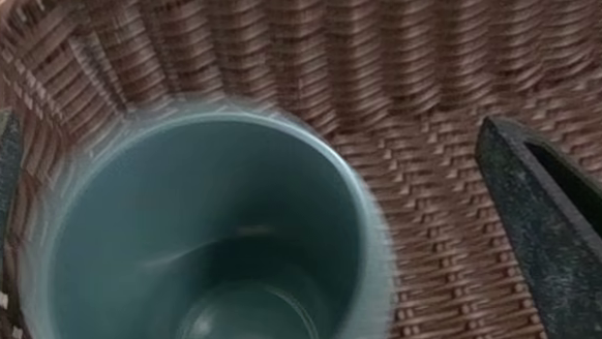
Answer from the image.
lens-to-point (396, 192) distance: 27 cm.
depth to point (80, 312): 15 cm.
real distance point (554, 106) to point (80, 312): 21 cm.
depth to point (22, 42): 20 cm.
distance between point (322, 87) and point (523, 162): 15 cm.
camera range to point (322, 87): 26 cm.
